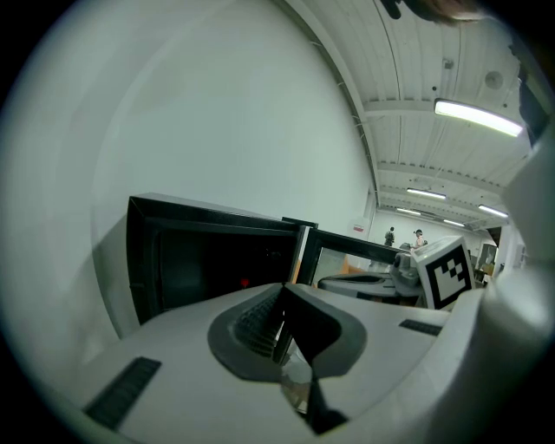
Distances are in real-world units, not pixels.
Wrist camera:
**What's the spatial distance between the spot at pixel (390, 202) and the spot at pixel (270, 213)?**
approx 595 cm

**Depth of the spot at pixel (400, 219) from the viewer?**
Depth: 443 cm.

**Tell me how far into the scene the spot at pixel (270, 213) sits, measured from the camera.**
76 cm.

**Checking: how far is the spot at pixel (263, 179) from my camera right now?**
Approximately 67 cm.

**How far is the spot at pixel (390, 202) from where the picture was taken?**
Looks like 446 cm.

